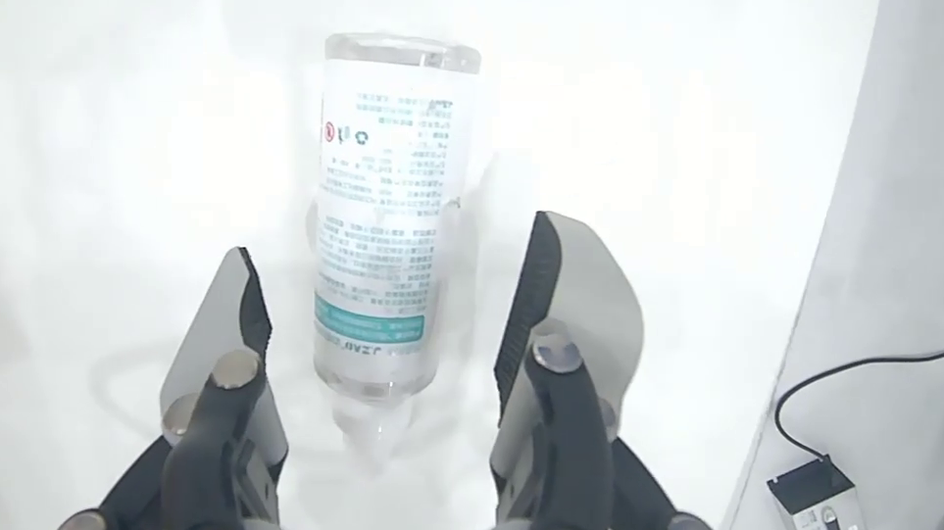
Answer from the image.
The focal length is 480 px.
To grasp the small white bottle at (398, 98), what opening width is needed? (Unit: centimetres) 3.7
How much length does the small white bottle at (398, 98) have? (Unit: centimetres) 9.6
